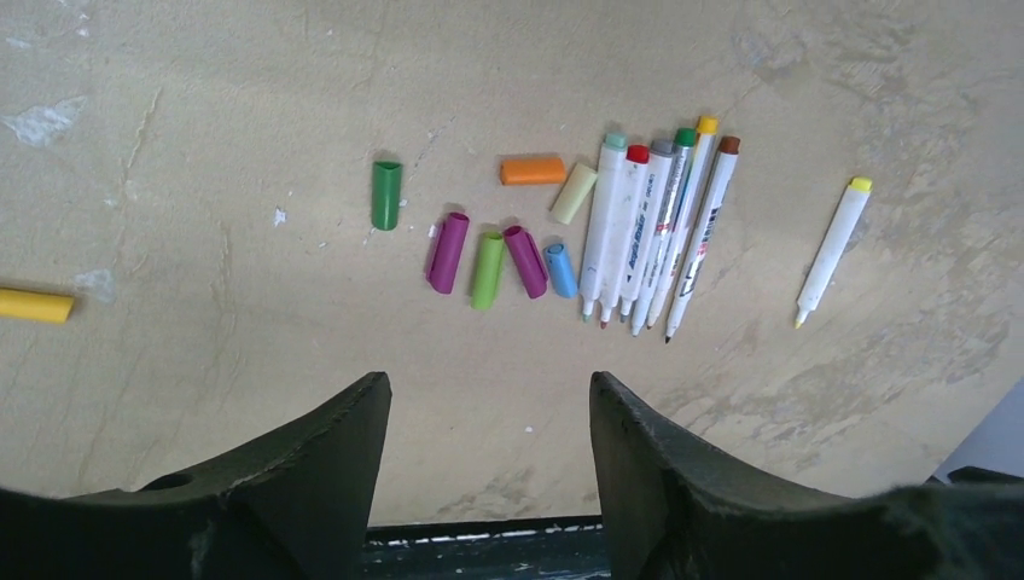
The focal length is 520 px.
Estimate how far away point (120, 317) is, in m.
0.240
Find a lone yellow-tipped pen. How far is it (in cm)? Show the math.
Location: (832, 253)
Edge pixels: (797, 328), (863, 177)
Size in pixels = √((863 − 797)² + (328 − 177)²) = 165 px
Physical size ≈ 11.2 cm
Distance = focal length × physical size ÷ size in pixels = 520 × 11.2 ÷ 165 = 35.3 cm
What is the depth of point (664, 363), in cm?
36.2
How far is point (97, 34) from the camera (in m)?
0.185
